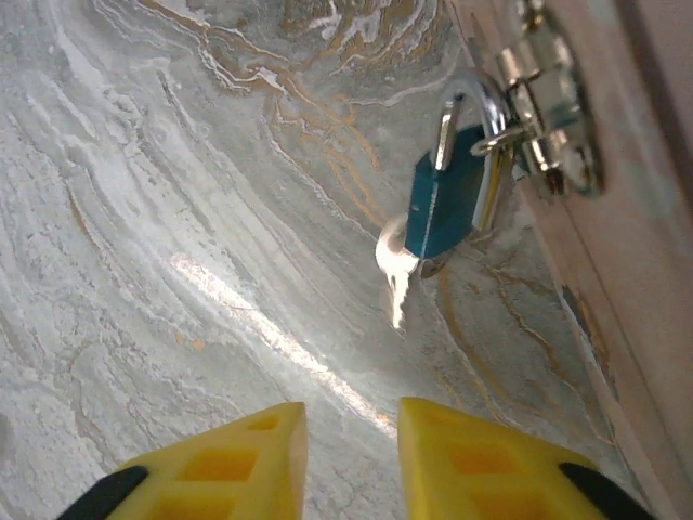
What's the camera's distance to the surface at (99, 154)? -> 0.147 metres.
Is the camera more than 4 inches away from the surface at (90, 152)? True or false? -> True.
